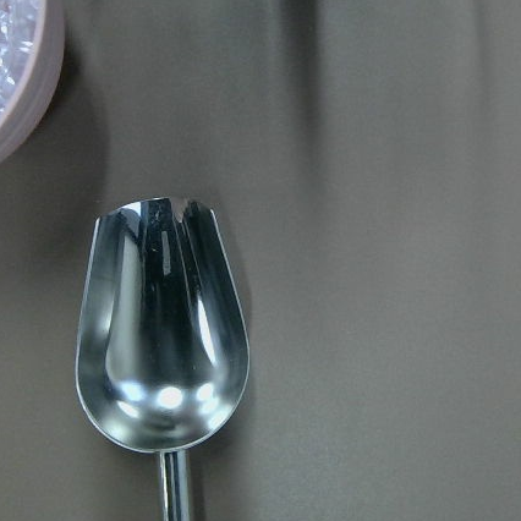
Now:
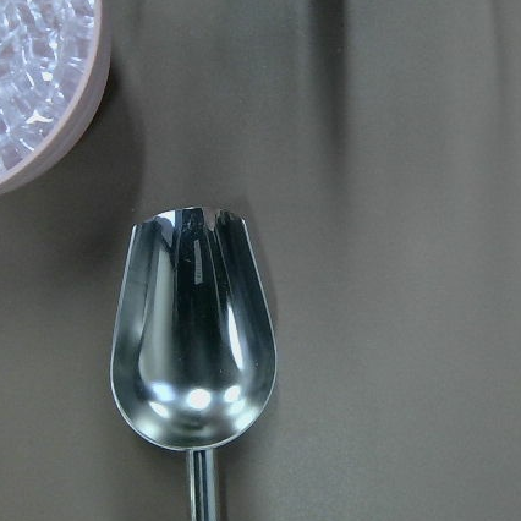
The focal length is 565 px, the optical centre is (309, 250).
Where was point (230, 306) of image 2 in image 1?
[201, 300]
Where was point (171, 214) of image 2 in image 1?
[137, 205]
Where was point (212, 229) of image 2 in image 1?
[180, 220]
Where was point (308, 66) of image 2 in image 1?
[279, 46]
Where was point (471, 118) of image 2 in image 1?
[450, 97]
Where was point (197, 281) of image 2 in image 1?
[166, 275]
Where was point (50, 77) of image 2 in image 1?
[0, 63]
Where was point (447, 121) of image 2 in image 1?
[425, 102]
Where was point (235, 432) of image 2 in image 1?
[207, 432]
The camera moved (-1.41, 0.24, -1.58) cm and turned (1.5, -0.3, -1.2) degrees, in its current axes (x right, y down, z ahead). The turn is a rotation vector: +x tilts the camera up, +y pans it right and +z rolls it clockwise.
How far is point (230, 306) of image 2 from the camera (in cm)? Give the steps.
In image 1: (201, 300)
Lens distortion: small
With the camera's turn undone = (201, 300) rotated by (-1.5, 0.3, 1.2) degrees = (203, 313)
Parallax in x = 203 − 230 = -27 px
Pixels from centre = 203 − 309 = -106 px
Depth = (focal length × move right − pixels from centre × move ahead) / parallax = (565 × (-1.41) − (-106) × (-1.58)) / (-27) = (-796.65 − 167.48) / (-27) = -964.13 / (-27) = 35.7 cm
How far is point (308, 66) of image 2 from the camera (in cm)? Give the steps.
In image 1: (279, 46)
Lens distortion: small
With the camera's turn undone = (279, 46) rotated by (-1.5, 0.3, 1.2) degrees = (286, 62)
Parallax in x = 286 − 308 = -22 px
Pixels from centre = 286 − 309 = -23 px
Depth = (focal length × move right − pixels from centre × move ahead) / parallax = (565 × (-1.41) − (-23) × (-1.58)) / (-22) = (-796.65 − 36.34) / (-22) = -832.99 / (-22) = 37.9 cm
